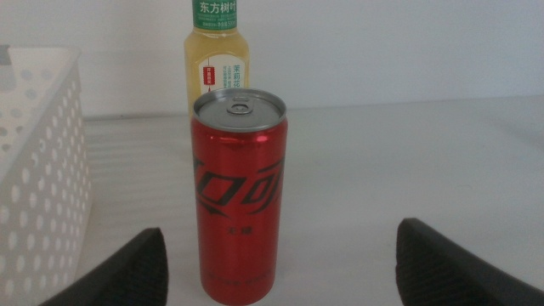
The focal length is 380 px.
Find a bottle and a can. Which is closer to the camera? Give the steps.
Bottle: at (216, 45), depth ≈ 36.3 cm
Can: at (239, 121), depth ≈ 21.6 cm
Comparison: 21.6 < 36.3
Closer to the camera: can
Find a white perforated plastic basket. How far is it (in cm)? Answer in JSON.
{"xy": [46, 195], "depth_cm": 23.5}
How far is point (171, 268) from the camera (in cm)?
30.7
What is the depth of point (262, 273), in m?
0.272
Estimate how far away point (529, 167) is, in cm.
46.5
